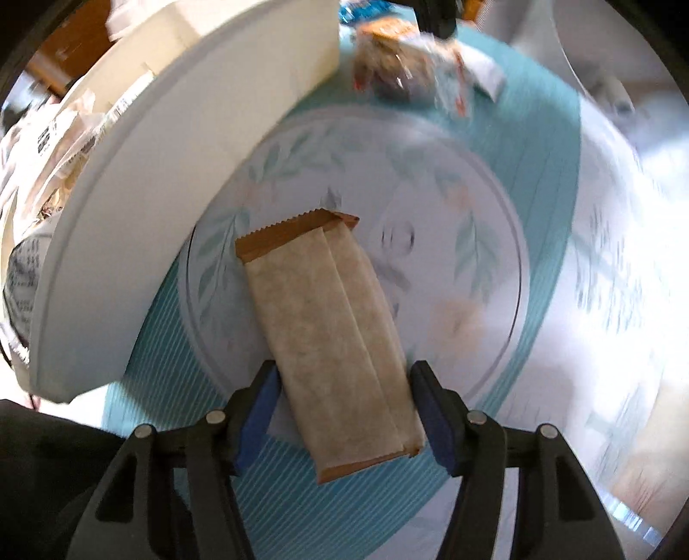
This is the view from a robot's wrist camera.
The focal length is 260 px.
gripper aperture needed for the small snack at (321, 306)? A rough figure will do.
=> Maybe 6 cm.
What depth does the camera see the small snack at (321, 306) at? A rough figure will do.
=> That's 12 cm.
